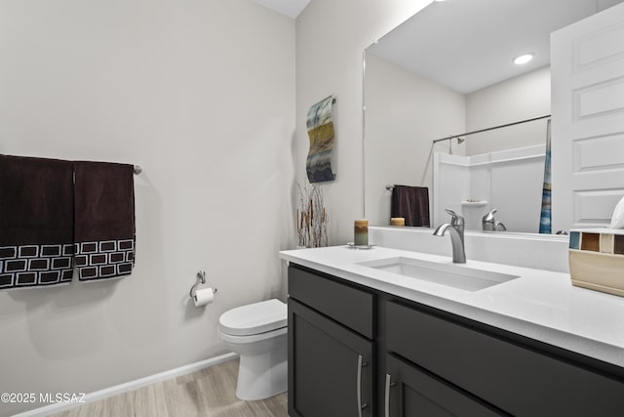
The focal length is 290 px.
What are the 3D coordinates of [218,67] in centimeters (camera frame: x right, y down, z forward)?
(-67, -101, 206)

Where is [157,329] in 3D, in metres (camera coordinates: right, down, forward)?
(-0.99, 0.78, 1.84)

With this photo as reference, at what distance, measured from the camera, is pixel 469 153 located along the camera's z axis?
126cm

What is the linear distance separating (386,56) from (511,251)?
1.18 m

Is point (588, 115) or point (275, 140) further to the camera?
point (275, 140)

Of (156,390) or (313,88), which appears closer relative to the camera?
(156,390)

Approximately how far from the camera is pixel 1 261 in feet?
4.57

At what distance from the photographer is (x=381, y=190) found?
165 cm

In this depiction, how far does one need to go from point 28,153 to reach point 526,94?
92.2 inches

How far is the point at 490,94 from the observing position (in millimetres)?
1178

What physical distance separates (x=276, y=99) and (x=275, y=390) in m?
2.06

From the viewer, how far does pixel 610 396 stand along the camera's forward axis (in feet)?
1.48

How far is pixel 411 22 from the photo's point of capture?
4.75 feet

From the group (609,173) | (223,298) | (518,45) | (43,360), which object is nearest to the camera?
(609,173)

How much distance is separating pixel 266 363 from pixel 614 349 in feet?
5.26

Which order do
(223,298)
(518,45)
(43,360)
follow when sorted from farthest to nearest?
(223,298) > (43,360) > (518,45)

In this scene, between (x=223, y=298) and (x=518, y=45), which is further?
(x=223, y=298)

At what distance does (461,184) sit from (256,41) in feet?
6.12

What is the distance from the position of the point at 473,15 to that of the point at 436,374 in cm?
140

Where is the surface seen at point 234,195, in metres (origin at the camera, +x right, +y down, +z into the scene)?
(-0.57, -0.09, 2.12)

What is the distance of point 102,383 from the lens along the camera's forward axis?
1679 mm

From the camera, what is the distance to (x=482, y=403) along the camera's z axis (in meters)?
0.61

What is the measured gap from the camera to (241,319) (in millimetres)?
1710
